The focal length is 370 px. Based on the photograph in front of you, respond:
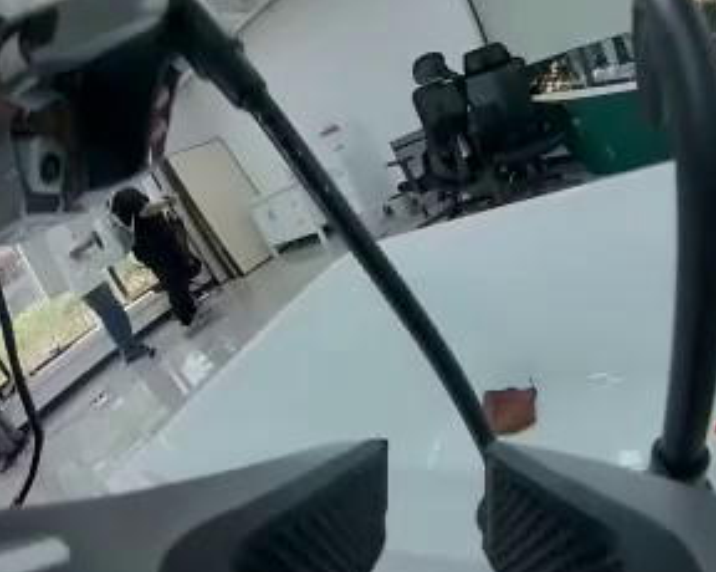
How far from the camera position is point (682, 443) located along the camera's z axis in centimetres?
13.4

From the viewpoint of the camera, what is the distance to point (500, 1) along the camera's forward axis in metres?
2.559

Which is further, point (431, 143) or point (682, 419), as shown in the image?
point (431, 143)

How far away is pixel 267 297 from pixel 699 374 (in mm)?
3602

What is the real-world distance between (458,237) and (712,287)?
0.780 meters

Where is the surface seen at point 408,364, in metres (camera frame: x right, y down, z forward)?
(0.131, 0.209, 0.982)

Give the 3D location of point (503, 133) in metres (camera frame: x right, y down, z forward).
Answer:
(0.973, -1.058, 2.308)

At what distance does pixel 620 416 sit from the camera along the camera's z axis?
640mm

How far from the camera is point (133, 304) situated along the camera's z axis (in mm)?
4521

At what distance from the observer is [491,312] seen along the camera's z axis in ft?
2.860

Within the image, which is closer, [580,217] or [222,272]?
[580,217]

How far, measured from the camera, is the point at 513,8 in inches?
100.08

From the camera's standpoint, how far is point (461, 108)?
2.268 metres

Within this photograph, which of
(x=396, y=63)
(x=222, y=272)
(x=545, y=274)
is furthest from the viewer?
(x=222, y=272)

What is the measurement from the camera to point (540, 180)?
2.497 meters

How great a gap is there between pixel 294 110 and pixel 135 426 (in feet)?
11.490

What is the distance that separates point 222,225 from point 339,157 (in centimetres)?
193.8

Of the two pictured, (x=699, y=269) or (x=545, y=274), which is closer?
(x=699, y=269)

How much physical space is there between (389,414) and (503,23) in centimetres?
335.4

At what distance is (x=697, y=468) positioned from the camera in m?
0.134

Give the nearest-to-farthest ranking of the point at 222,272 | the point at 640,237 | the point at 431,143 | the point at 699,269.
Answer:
the point at 699,269 < the point at 640,237 < the point at 431,143 < the point at 222,272

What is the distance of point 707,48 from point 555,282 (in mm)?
752

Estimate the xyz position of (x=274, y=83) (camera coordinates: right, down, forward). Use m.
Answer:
(-1.041, -2.326, 4.074)
